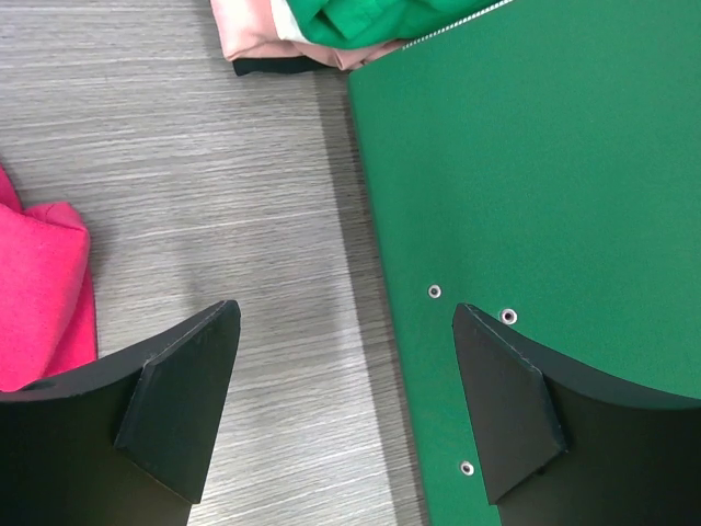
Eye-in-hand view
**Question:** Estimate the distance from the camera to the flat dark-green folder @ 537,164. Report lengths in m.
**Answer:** 0.172 m.

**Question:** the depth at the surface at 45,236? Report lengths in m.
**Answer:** Roughly 0.179 m.

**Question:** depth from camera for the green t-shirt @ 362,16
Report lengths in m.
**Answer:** It's 0.175 m away.

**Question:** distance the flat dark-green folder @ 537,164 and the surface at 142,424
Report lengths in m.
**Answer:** roughly 0.162 m

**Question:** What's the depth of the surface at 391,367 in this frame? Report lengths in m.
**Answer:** 0.253 m.

